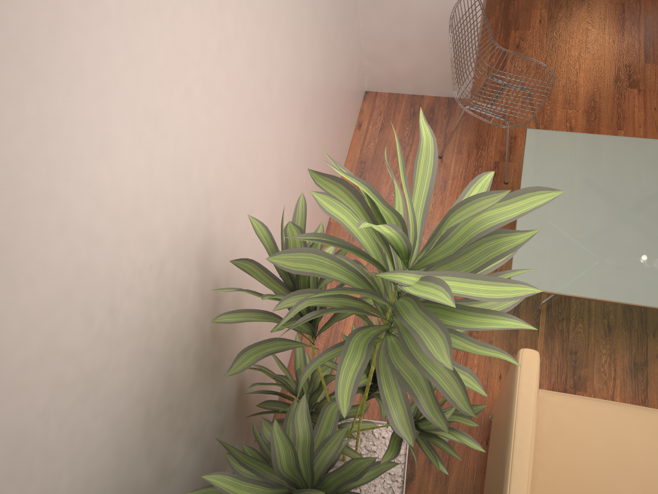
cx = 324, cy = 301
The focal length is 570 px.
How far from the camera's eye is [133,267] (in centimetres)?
145

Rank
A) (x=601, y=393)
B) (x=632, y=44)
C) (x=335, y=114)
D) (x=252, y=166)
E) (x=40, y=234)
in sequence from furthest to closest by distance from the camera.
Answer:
1. (x=632, y=44)
2. (x=335, y=114)
3. (x=601, y=393)
4. (x=252, y=166)
5. (x=40, y=234)

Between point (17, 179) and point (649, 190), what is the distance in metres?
2.63

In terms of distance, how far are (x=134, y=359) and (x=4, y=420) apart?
45cm

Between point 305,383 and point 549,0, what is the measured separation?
139 inches

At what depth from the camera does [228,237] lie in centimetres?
201

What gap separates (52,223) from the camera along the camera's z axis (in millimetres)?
1140

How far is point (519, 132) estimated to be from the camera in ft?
11.8

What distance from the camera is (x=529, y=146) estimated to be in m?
2.83

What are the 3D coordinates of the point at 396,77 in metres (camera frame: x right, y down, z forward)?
(0.48, -1.49, 3.77)

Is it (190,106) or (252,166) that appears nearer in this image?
(190,106)

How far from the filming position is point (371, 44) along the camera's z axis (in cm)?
359

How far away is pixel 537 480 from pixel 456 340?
126cm

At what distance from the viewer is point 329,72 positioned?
297cm

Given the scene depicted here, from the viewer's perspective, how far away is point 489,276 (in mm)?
1150

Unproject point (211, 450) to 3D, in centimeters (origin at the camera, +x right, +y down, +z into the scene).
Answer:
(-43, 57, 217)

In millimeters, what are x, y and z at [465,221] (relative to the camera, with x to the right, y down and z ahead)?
(284, -162, 1144)

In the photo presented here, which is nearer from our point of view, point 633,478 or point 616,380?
point 633,478

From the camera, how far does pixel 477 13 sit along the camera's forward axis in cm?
324

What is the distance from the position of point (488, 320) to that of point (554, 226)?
166cm

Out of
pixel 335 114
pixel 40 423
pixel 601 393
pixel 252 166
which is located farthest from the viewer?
pixel 335 114

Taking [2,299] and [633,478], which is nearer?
[2,299]

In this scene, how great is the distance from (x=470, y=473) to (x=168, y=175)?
197 cm
